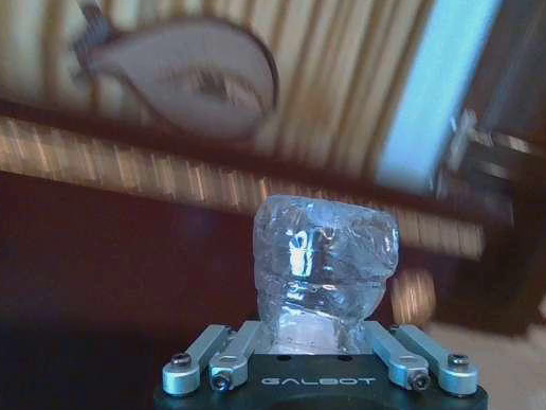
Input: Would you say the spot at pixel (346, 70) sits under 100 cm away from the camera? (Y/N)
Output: N
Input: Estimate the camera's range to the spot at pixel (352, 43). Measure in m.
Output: 2.083 m
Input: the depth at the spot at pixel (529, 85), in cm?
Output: 158.9 cm
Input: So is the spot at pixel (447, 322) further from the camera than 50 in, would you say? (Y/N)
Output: Y
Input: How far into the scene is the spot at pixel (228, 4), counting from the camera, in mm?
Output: 1950 mm
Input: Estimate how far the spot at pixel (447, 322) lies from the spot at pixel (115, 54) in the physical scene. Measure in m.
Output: 1.777 m
